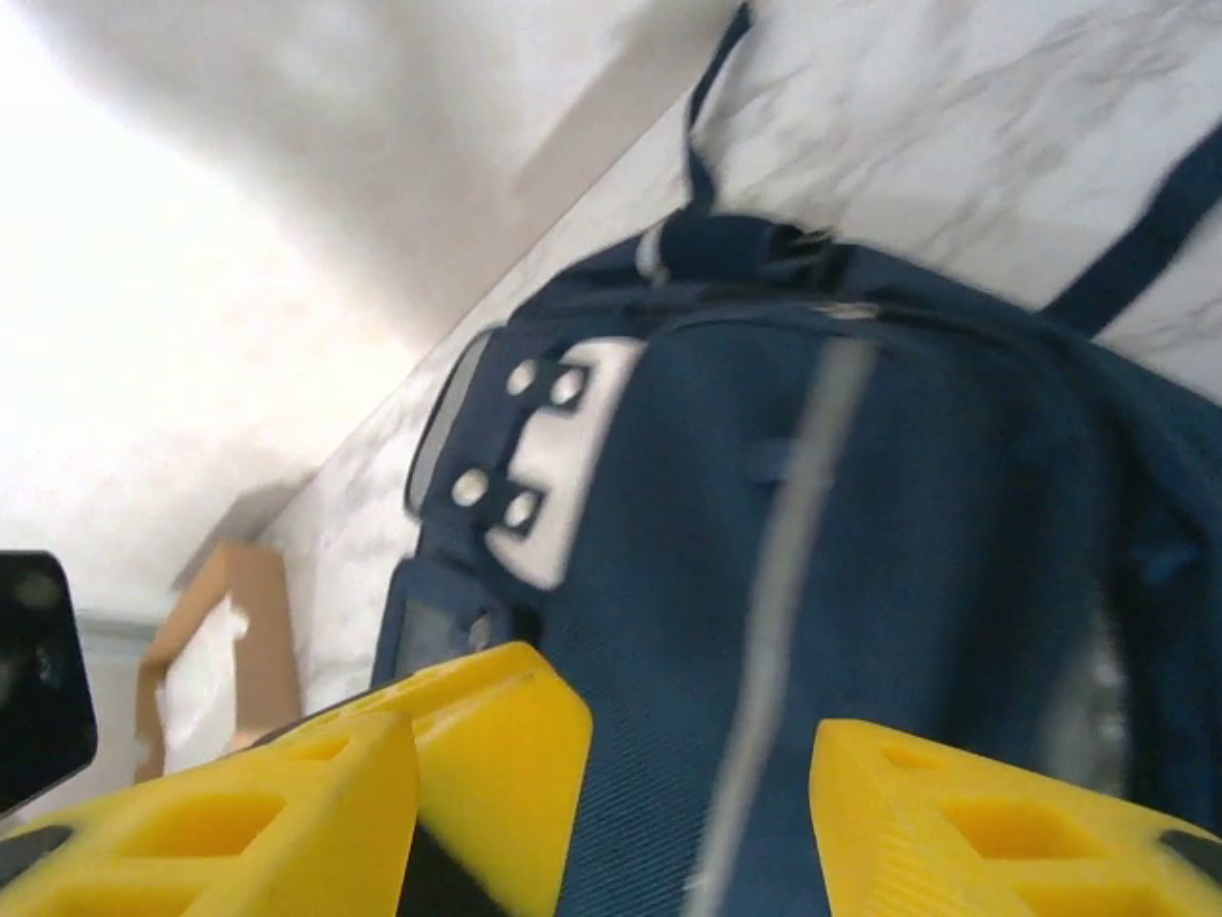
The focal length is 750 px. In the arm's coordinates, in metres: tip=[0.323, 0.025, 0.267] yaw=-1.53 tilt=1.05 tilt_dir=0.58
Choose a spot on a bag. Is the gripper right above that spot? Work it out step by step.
Bag: pixel (867, 495)
Where the gripper would land: (1102, 779)
Error right in the image ≈ -0.015 m
Error up in the image ≈ 0.074 m
Image right, in the arm's axes = (cos(yaw), sin(yaw)) = (cos(-1.53), sin(-1.53)) = (0.041, -0.999)
Image up, in the arm's axes = (-sin(yaw), cos(yaw)) = (0.999, 0.041)
Move = error right × image right + error up × image up = -0.015 × (0.041, -0.999) + 0.074 × (0.999, 0.041) = (0.073, 0.018) m
New position = tip + move = (0.323, 0.025) + (0.073, 0.018) = (0.396, 0.043) m
Length of the move = √(0.073² + 0.018²) = 0.075 m
Lined up (within 0.02 m)? 0.075 ≥ 0.02, so no
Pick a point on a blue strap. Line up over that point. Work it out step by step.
Blue strap: pixel (1142, 253)
Where the gripper would land: (1102, 779)
Error right in the image ≈ 0.060 m
Error up in the image ≈ 0.197 m
Image right, in the arm's axes = (cos(yaw), sin(yaw)) = (cos(-1.53), sin(-1.53)) = (0.041, -0.999)
Image up, in the arm's axes = (-sin(yaw), cos(yaw)) = (0.999, 0.041)
Move = error right × image right + error up × image up = 0.060 × (0.041, -0.999) + 0.197 × (0.999, 0.041) = (0.199, -0.052) m
New position = tip + move = (0.323, 0.025) + (0.199, -0.052) = (0.522, -0.027) m
Length of the move = √(0.199² + (-0.052)²) = 0.206 m
Lined up before the move (within 0.02 m)? 0.206 ≥ 0.02, so no
